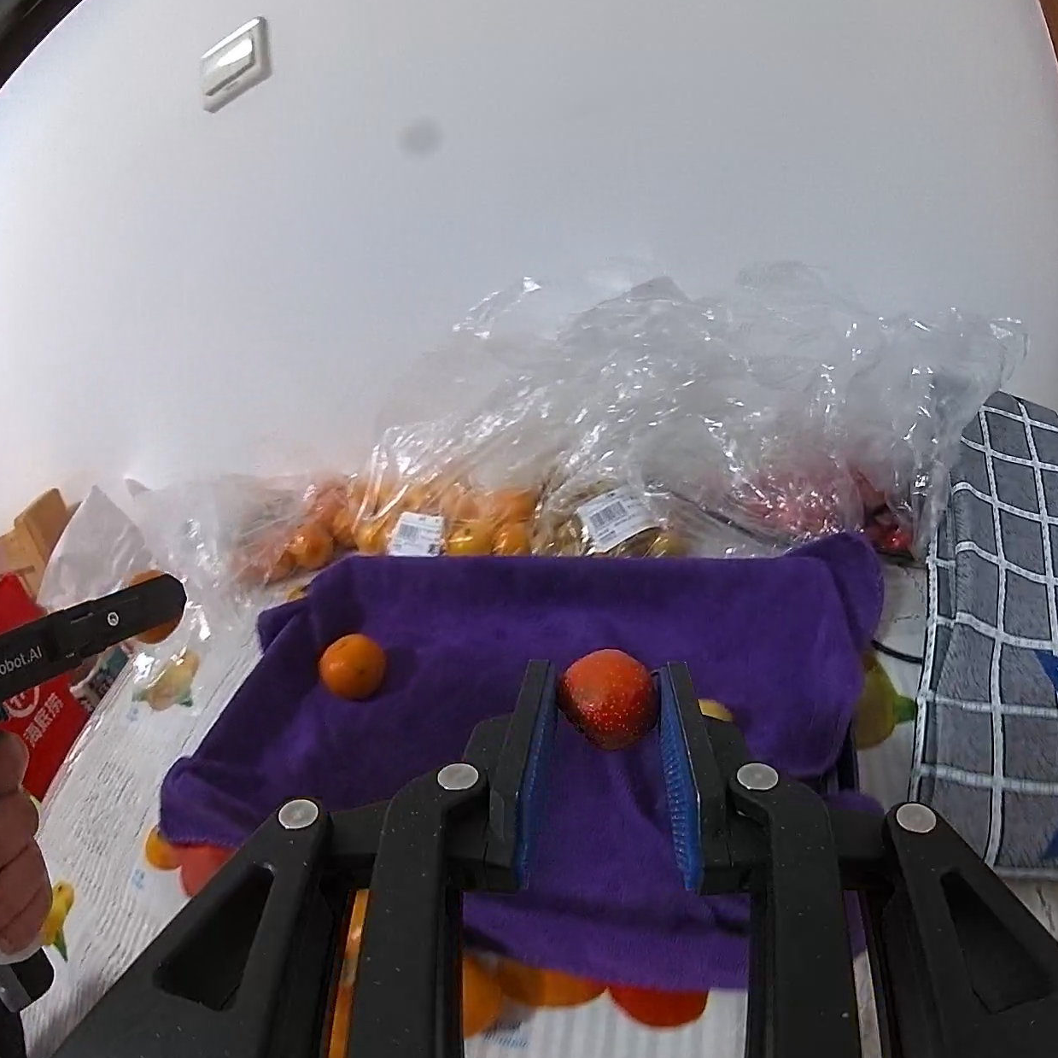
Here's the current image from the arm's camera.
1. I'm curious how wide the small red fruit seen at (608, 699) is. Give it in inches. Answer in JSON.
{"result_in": 0.8}
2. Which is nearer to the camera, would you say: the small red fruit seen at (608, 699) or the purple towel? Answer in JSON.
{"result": "small red fruit"}
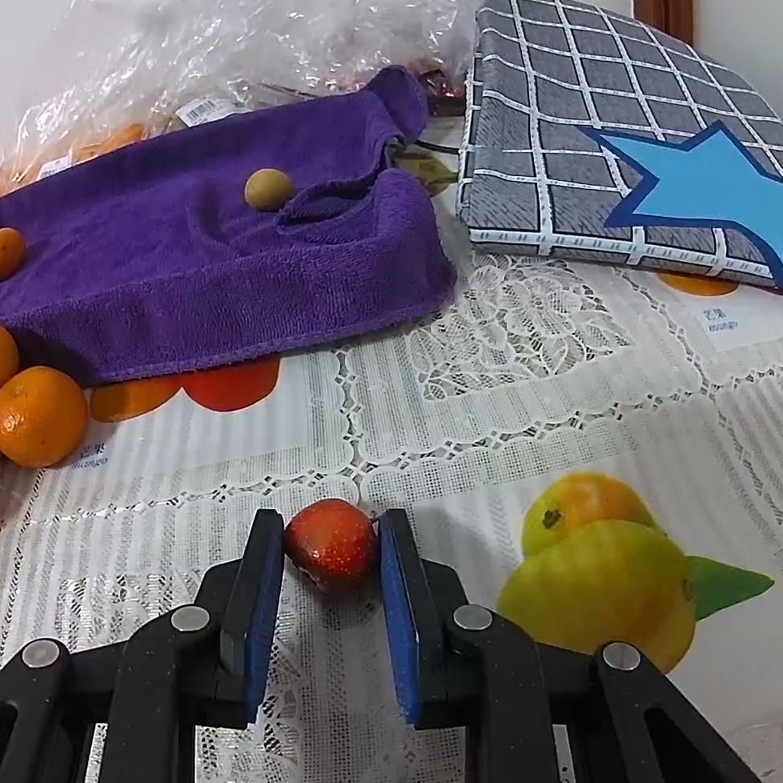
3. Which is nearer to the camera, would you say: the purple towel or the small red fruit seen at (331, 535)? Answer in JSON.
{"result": "small red fruit"}
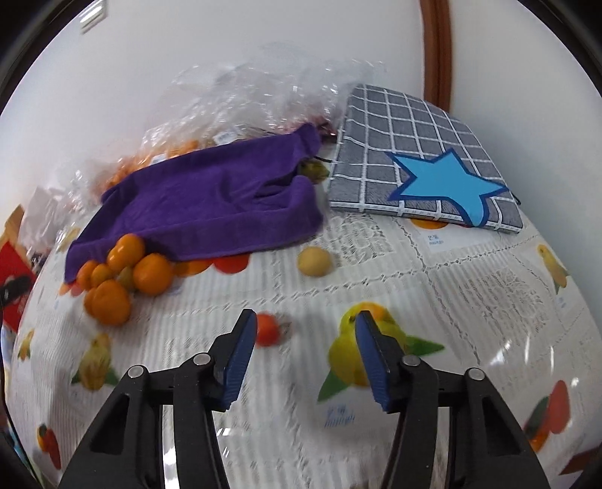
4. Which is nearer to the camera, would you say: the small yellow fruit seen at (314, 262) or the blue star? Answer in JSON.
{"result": "small yellow fruit"}
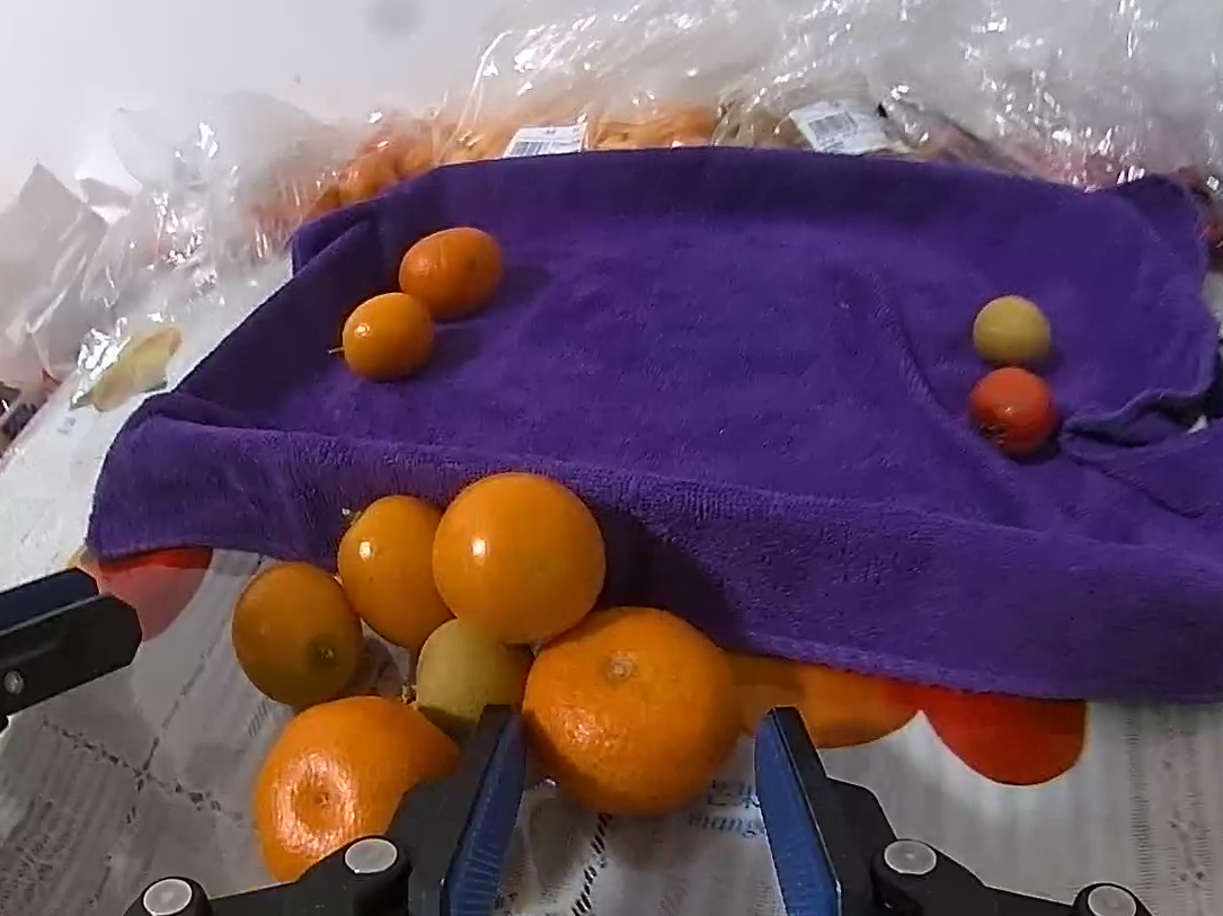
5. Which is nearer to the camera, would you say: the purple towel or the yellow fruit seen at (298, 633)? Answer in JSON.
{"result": "yellow fruit"}
